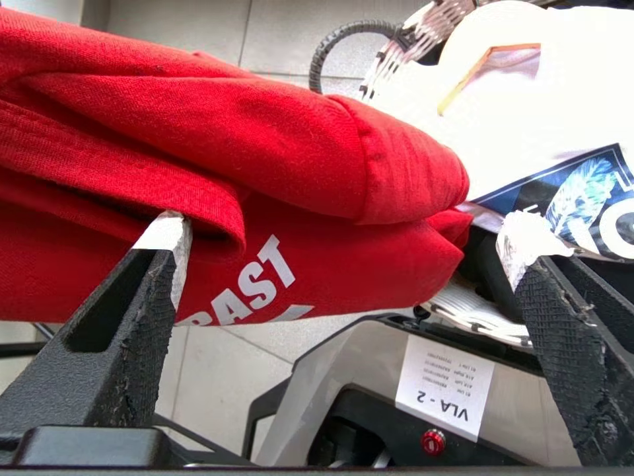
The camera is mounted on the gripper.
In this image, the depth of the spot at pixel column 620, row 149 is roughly 331 mm.
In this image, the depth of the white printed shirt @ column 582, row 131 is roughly 341 mm.
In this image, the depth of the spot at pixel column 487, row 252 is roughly 413 mm.
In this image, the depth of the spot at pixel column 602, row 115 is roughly 334 mm.
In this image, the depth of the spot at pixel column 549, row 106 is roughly 358 mm.
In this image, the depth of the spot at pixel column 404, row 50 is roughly 450 mm.
